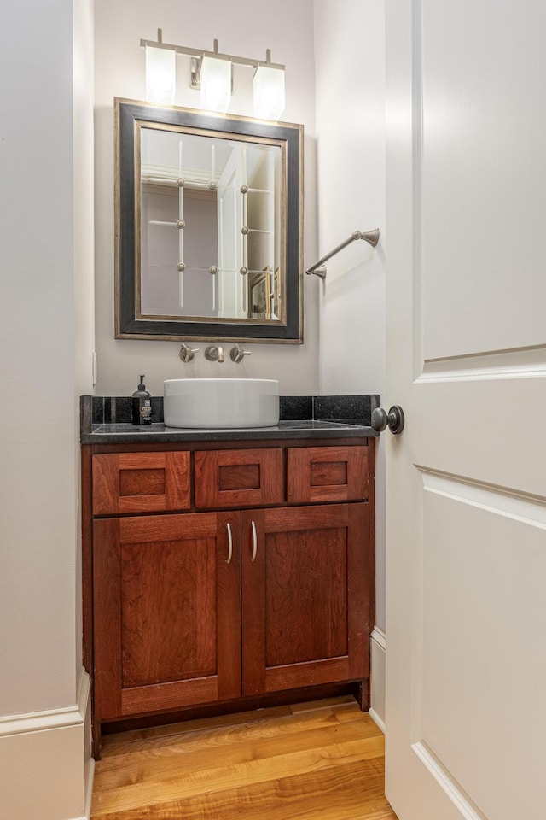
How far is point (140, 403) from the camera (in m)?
1.74
